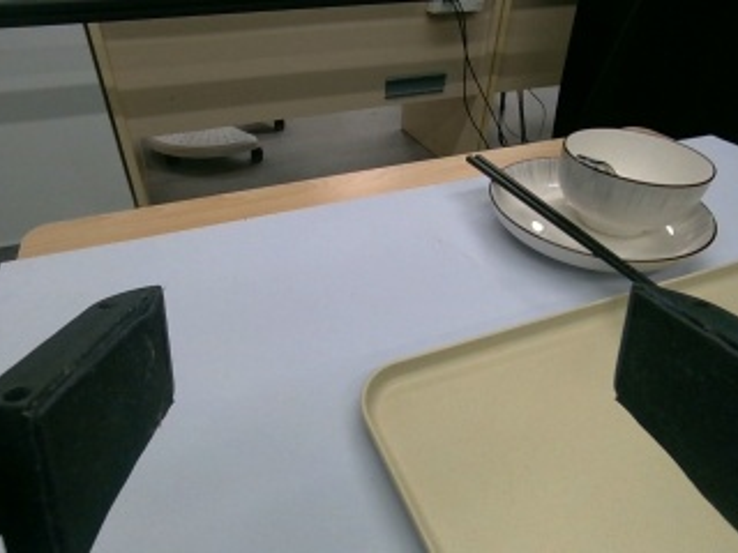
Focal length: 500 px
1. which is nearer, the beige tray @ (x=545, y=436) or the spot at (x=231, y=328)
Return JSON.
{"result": "beige tray @ (x=545, y=436)"}
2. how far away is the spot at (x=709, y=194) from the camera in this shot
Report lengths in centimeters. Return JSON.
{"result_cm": 52.4}
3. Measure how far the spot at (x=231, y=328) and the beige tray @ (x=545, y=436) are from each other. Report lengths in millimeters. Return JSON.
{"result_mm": 207}
